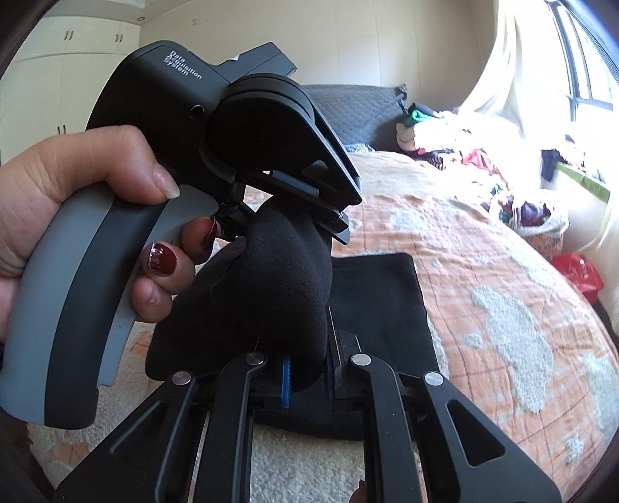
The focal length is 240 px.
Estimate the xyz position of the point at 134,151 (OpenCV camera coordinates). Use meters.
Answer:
(-0.063, -0.037, 0.062)

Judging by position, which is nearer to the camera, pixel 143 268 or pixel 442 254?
pixel 143 268

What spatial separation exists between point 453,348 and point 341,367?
0.17m

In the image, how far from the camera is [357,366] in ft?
0.25

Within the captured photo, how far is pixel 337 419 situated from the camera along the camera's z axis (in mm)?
135

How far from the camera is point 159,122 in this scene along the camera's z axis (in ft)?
0.21

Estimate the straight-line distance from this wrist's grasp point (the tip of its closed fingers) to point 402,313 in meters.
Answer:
0.13

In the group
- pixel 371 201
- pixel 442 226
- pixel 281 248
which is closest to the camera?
pixel 281 248

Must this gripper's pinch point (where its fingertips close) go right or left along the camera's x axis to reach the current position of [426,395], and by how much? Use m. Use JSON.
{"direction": "right", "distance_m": 0.036}

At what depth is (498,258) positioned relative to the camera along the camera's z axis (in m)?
0.31

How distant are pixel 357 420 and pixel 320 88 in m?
2.29

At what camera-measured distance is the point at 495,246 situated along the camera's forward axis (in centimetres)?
34.2

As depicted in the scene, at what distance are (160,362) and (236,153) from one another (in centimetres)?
18.5

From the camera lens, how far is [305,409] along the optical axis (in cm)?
14.4

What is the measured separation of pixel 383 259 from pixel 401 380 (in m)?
0.23

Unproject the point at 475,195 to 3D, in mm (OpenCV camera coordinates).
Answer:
(1138, -396, 1285)

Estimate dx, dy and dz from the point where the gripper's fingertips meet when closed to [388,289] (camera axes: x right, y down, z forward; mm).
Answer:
(85, 2, 115)

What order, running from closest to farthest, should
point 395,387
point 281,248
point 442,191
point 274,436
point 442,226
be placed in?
1. point 395,387
2. point 281,248
3. point 274,436
4. point 442,226
5. point 442,191

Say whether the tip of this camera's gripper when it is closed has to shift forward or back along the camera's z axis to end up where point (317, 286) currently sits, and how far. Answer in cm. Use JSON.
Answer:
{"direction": "back", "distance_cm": 3.4}

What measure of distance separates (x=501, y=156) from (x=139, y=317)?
1870mm

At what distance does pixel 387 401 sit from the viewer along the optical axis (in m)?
0.06

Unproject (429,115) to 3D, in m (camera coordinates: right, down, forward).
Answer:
(0.887, -1.014, 1.358)

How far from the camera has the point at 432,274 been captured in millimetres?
291

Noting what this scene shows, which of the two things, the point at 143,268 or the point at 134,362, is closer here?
the point at 143,268

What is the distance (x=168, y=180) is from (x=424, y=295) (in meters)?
0.27

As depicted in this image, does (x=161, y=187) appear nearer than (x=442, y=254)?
Yes

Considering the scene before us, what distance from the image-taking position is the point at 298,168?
101 millimetres
